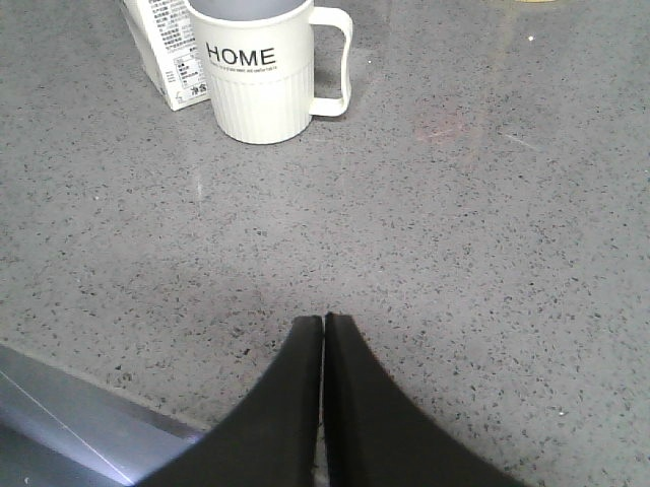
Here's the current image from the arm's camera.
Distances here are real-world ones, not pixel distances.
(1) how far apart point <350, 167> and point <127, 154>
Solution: 16.3 cm
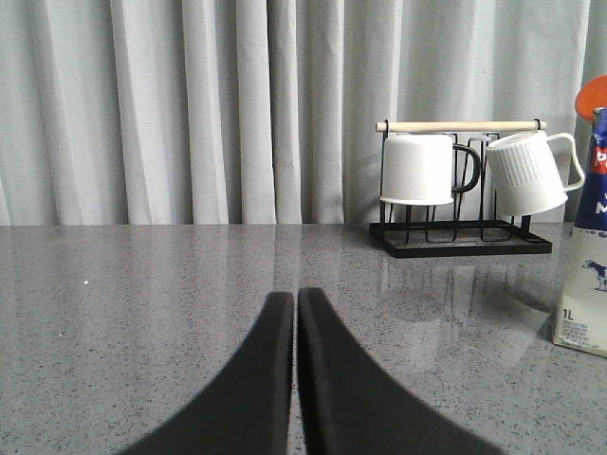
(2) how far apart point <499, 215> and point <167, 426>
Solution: 76.4 cm
